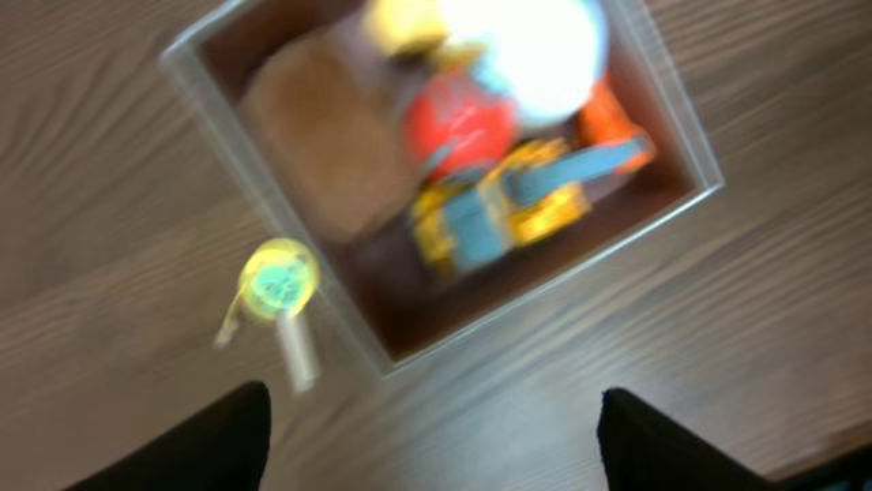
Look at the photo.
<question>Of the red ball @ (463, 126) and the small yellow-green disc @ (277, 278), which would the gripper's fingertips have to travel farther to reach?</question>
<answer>the small yellow-green disc</answer>
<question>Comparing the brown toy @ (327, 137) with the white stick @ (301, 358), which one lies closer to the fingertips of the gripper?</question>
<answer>the brown toy</answer>
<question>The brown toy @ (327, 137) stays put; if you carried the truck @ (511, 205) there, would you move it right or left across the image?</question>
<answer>left</answer>
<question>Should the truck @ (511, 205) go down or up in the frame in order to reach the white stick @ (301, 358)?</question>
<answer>down</answer>
